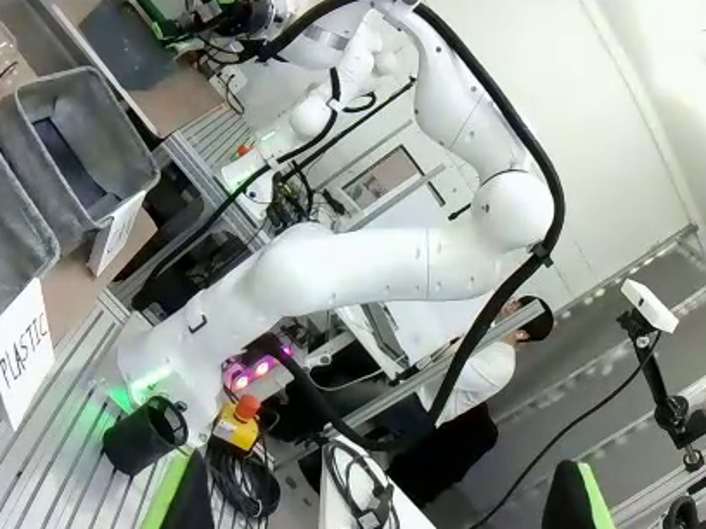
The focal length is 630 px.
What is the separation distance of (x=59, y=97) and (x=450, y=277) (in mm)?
675

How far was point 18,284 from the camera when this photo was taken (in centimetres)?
63.3

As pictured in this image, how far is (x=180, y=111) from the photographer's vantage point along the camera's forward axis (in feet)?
6.856

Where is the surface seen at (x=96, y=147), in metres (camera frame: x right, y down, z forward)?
(-0.416, -0.197, 0.955)

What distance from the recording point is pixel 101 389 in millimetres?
902

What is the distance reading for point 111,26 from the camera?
67.35 inches

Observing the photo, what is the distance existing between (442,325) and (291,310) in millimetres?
1225

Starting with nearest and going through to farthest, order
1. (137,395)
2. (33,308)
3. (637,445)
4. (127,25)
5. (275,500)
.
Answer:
(33,308), (137,395), (275,500), (127,25), (637,445)

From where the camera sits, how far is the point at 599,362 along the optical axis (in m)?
3.452

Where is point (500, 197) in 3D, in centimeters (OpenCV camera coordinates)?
(19.4, -8.9, 80.7)

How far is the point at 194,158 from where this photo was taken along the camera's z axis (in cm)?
197.8

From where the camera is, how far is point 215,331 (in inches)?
36.82

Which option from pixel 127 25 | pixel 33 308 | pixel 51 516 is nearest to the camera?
pixel 33 308

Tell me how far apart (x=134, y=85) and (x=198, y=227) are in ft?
1.683

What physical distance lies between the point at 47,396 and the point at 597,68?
142.74 inches

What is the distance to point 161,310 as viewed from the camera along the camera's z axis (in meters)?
2.217

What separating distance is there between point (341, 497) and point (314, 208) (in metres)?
1.625

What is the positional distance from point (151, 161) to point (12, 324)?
0.526 m

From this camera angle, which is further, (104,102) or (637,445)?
(637,445)

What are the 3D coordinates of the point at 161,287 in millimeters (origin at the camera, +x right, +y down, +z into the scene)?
(-716, 81, 2278)

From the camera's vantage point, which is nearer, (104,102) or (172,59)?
(104,102)

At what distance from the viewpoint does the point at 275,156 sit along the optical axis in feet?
6.663

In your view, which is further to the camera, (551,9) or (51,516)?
(551,9)
